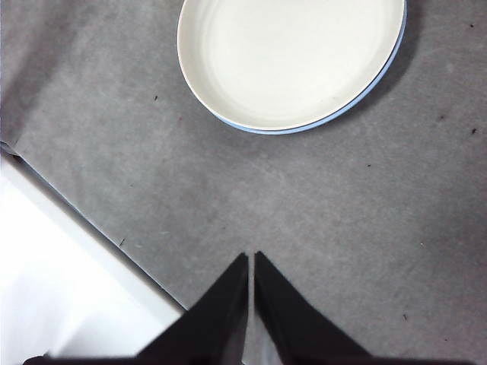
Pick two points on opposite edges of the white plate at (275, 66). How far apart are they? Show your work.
True span ≈ 18.9 cm
Opposite edges: (181, 66), (387, 66)
Span in pixels = 387 − 181 = 206 px
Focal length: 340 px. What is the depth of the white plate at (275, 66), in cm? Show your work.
Depth = focal length × true span / span in pixels = 340 × 18.9 / 206 = 31.2 cm
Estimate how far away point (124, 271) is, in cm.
34.3
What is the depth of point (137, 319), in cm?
32.7
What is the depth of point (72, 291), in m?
0.36
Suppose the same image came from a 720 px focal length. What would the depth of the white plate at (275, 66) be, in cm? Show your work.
Depth = focal length × true span / span in pixels = 720 × 18.9 / 206 = 66.1 cm
